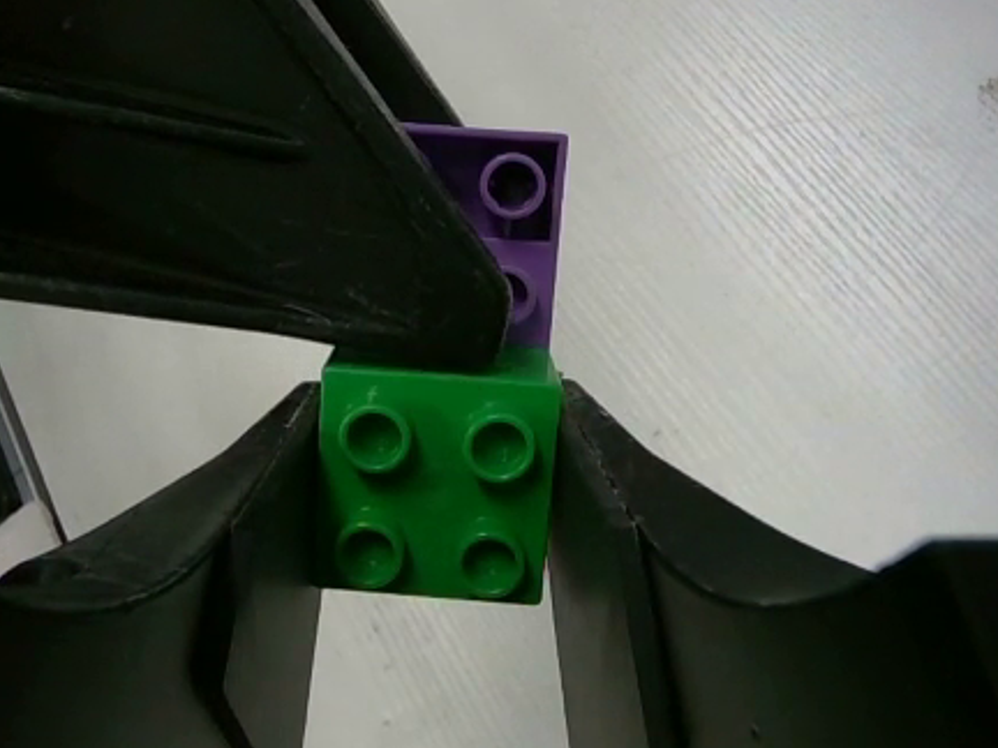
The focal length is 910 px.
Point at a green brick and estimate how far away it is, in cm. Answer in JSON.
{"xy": [437, 460], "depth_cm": 11.8}
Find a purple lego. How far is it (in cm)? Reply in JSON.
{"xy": [504, 176], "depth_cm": 13.3}
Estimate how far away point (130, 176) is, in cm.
11.5
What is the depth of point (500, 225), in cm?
13.2
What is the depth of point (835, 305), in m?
0.33
